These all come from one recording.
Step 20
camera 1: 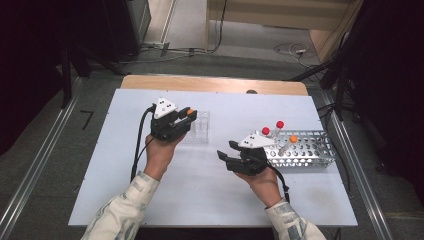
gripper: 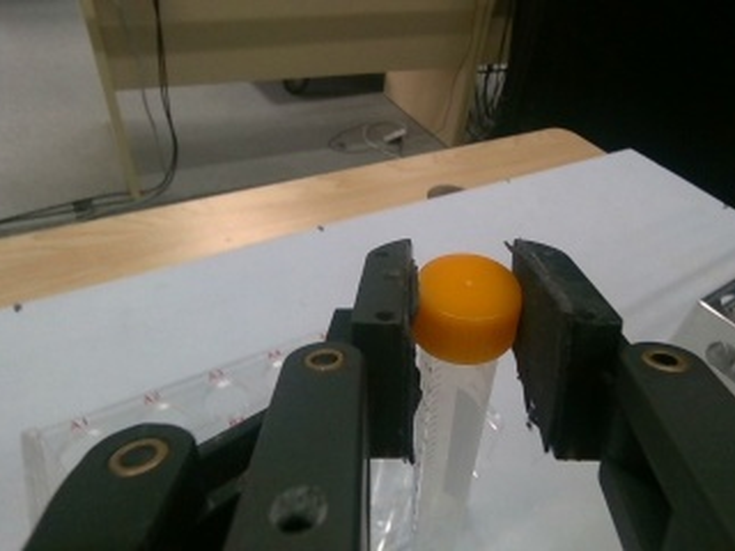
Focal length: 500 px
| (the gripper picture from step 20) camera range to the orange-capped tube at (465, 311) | 93 millimetres |
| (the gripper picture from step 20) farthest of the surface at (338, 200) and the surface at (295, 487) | the surface at (338, 200) |
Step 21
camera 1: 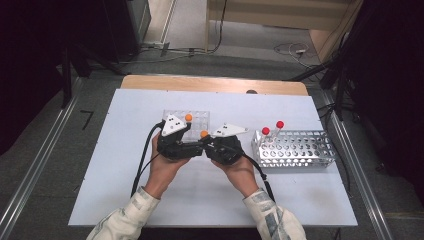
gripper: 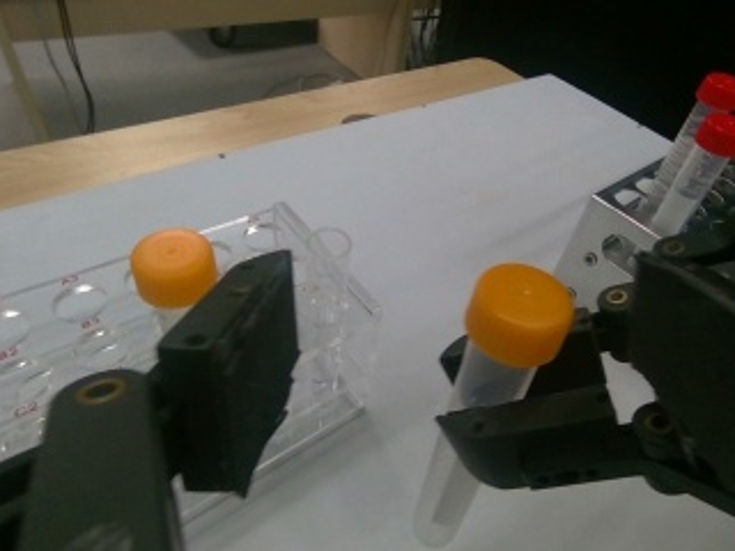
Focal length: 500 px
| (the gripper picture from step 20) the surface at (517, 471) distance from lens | 256 millimetres |
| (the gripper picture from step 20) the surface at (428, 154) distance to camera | 549 millimetres |
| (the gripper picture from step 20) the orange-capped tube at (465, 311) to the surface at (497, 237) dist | 331 millimetres |
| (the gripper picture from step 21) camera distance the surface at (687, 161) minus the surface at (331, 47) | -1991 millimetres |
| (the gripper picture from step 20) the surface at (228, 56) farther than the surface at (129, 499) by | 1350 millimetres |
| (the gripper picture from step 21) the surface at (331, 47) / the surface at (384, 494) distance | 2290 millimetres |
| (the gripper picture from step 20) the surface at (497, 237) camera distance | 409 millimetres |
